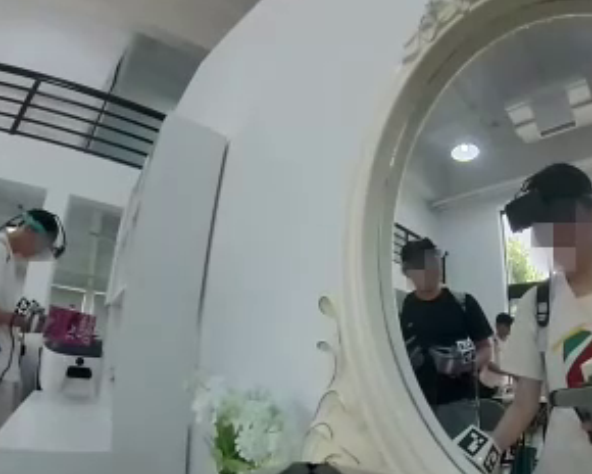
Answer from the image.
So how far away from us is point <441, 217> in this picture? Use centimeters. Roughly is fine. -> Somewhere near 37 cm.
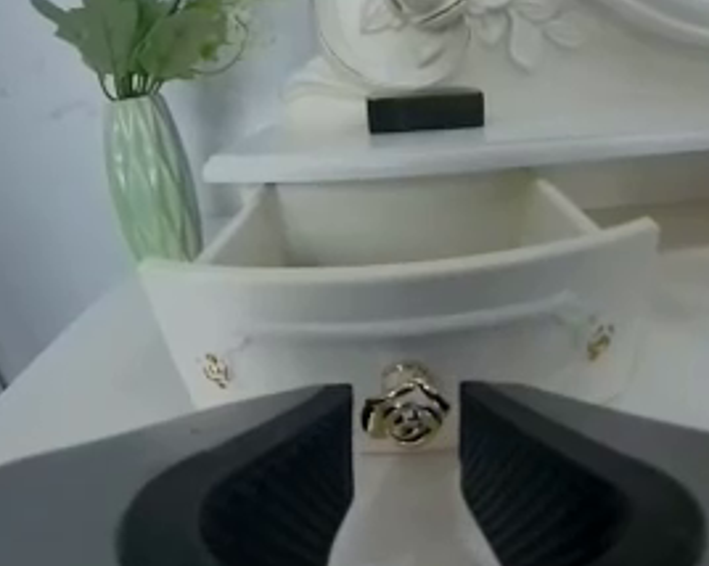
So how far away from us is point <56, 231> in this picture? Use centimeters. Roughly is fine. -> Somewhere near 42 cm.
